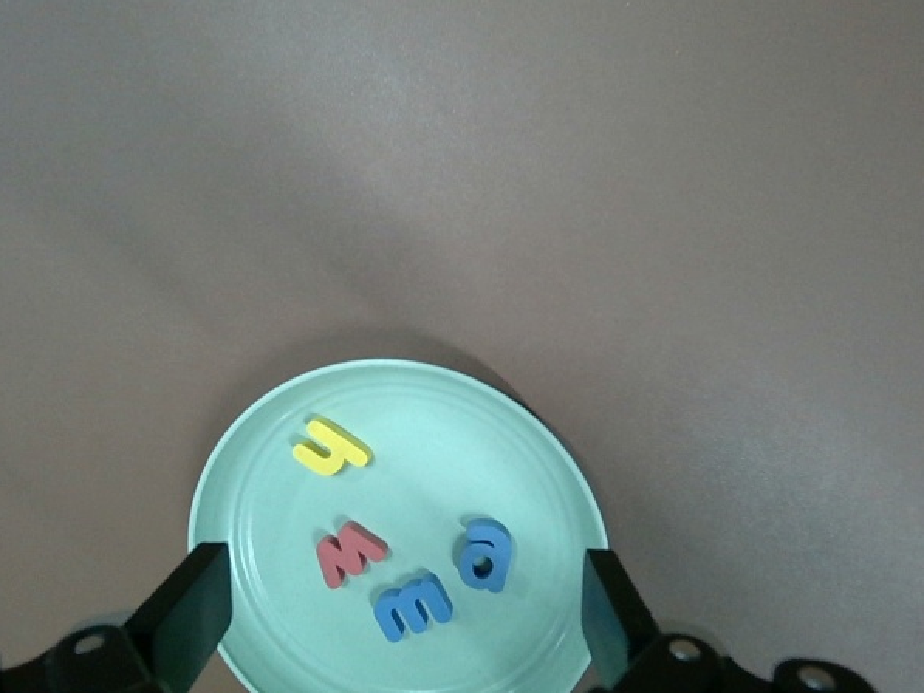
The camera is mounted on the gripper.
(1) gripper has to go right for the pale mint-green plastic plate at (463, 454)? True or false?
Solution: true
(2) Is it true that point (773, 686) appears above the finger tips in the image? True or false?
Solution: false
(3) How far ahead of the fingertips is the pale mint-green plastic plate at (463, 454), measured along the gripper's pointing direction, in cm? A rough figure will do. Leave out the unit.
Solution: 13
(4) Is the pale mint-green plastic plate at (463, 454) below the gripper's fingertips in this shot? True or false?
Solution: false
